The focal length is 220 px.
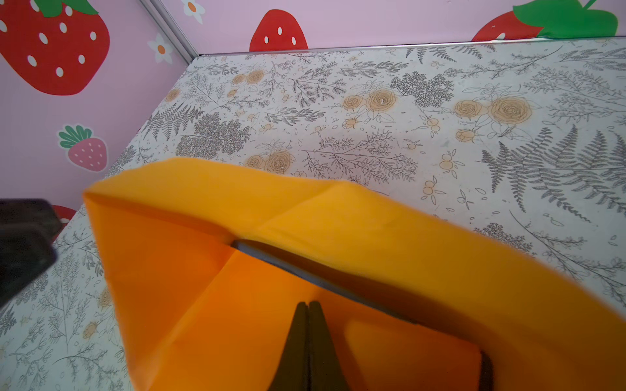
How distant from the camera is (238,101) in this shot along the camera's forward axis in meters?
0.421

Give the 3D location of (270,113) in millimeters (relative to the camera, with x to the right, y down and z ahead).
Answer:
(-68, -123, 377)

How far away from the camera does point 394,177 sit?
0.852 feet

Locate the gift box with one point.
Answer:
[288,266]

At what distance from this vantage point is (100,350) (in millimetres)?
271

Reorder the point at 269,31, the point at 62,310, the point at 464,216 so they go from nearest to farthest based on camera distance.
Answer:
the point at 464,216 → the point at 62,310 → the point at 269,31

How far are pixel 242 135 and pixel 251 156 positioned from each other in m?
0.052

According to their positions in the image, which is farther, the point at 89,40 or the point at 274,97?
the point at 89,40

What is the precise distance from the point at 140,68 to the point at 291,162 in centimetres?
48.2

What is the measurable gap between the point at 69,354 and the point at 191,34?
621 millimetres

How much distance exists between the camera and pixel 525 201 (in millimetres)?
210

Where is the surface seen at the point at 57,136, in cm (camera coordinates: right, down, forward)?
(-48.2, -9.6, 41.9)

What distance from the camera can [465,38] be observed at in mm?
343

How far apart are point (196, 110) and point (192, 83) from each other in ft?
0.330

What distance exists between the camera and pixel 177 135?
1.402ft

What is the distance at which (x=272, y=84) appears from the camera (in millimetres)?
413

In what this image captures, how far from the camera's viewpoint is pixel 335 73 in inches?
14.74
